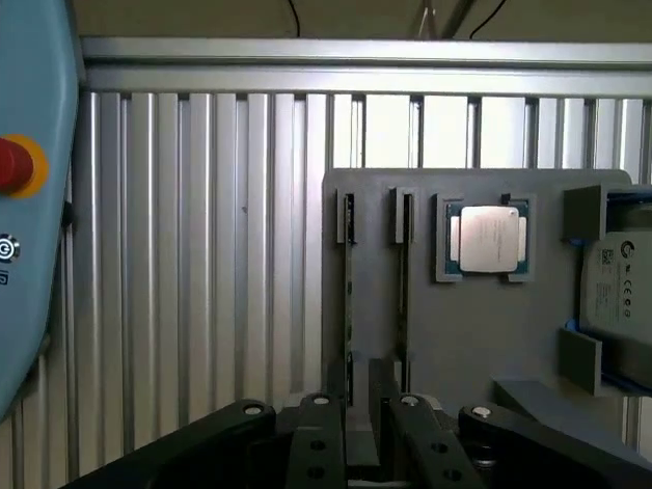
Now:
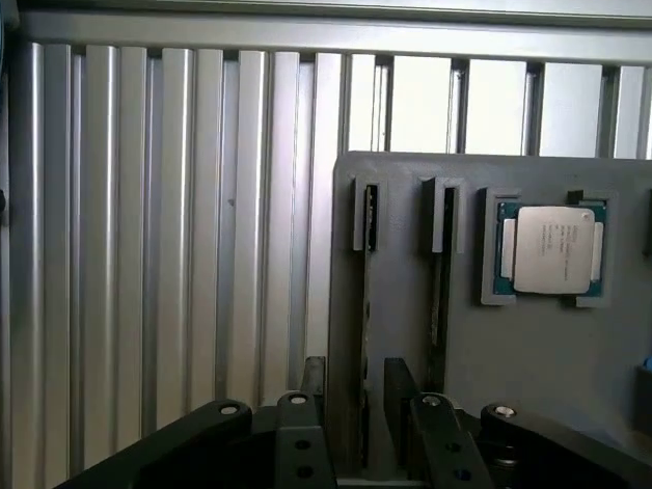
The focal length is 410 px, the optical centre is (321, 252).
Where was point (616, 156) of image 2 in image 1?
[538, 166]
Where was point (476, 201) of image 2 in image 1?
[430, 204]
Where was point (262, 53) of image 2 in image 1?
[265, 95]
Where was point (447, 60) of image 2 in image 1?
[407, 97]
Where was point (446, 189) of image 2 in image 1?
[405, 195]
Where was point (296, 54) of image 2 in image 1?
[291, 95]
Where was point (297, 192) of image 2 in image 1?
[295, 203]
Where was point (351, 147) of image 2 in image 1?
[335, 165]
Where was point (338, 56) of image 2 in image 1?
[324, 96]
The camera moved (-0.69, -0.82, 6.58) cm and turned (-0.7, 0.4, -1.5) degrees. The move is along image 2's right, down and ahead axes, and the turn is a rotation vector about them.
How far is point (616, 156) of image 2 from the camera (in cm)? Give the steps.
In image 1: (538, 166)
Lens distortion: small
Corrected for the turn = (538, 166) rotated by (0.7, -0.4, 1.5) degrees = (537, 167)
Disparity in x = 537 - 616 = -79 px
Pixels from centre = 537 - 321 = 216 px
Depth = (focal length * move right - pixels from centre * move ahead) / disparity = (410 * (-0.69) - 216 * 6.58) / (-79) = (-282.9 - 1421.28) / (-79) = -1704.18 / (-79) = 21.6 cm
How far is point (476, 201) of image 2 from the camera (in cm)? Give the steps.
In image 1: (430, 204)
Lens distortion: small
Corrected for the turn = (430, 204) rotated by (0.7, -0.4, 1.5) degrees = (428, 202)
Disparity in x = 428 - 476 = -48 px
Pixels from centre = 428 - 321 = 107 px
Depth = (focal length * move right - pixels from centre * move ahead) / disparity = (410 * (-0.69) - 107 * 6.58) / (-48) = (-282.9 - 704.06) / (-48) = -986.96 / (-48) = 20.6 cm
